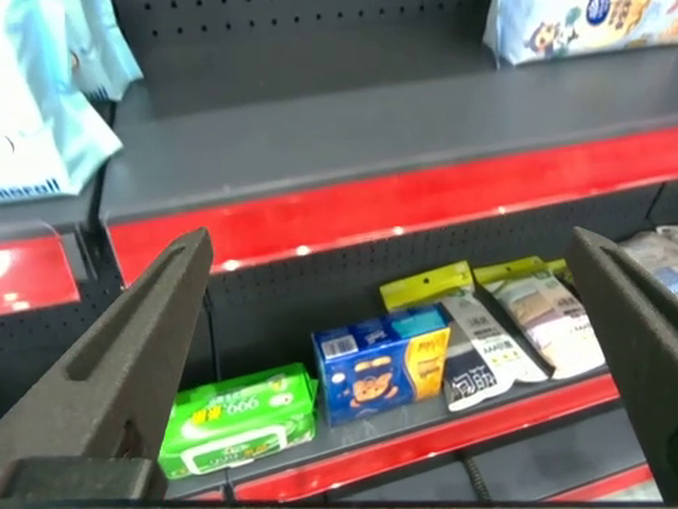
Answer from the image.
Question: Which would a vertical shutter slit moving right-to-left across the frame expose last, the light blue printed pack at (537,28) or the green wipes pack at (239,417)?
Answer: The green wipes pack.

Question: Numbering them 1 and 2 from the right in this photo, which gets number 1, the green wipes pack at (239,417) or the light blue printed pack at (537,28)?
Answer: The light blue printed pack.

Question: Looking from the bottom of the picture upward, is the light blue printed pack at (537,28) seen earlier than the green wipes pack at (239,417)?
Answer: No.

